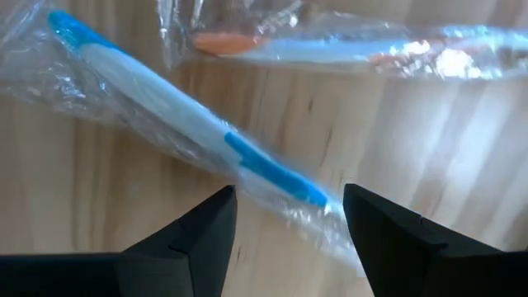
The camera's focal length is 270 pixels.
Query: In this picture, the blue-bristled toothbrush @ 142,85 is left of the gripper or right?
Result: left
